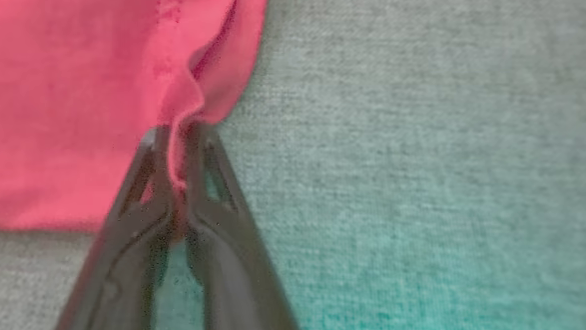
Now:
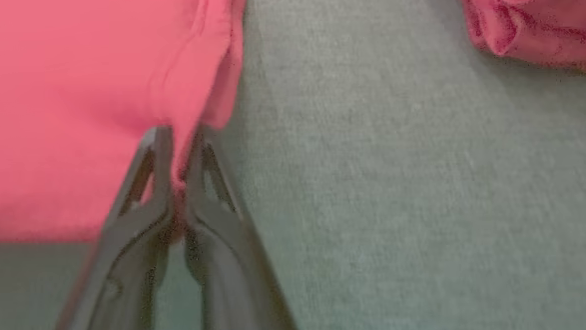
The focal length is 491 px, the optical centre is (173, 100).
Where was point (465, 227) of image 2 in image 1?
out of view
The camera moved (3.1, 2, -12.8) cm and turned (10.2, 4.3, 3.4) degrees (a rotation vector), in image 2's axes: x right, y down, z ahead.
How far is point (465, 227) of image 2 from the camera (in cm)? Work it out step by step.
In image 1: out of view, so can't triangulate
Estimated depth ≈ 18.1 cm
